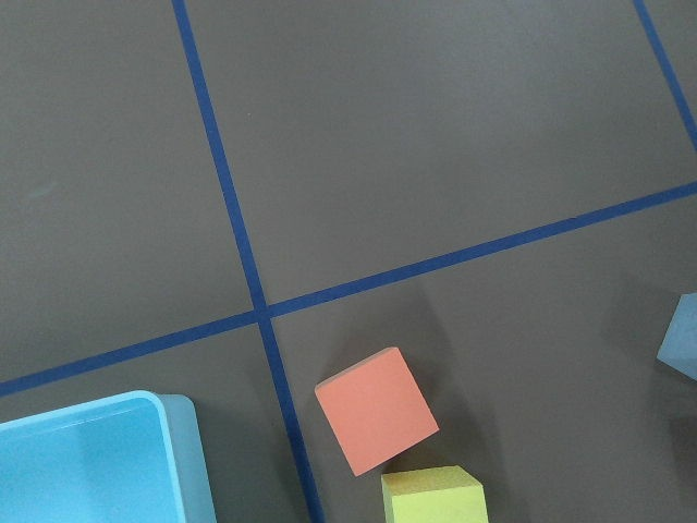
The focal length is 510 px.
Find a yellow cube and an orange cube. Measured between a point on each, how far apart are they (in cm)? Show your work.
Yellow cube: pixel (441, 495), depth: about 32.5 cm
Orange cube: pixel (378, 414), depth: about 33.0 cm
Offset in the image plane: about 6.4 cm
Depth offset = 33.0 - 32.5 = 0.5 cm
Straight-line distance = sqrt(offset in the image plane^2 + depth offset^2) = sqrt(6.4^2 + 0.5^2) = 6.4 cm
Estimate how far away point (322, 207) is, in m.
0.411
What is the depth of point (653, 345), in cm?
40.8
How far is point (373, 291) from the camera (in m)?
0.403
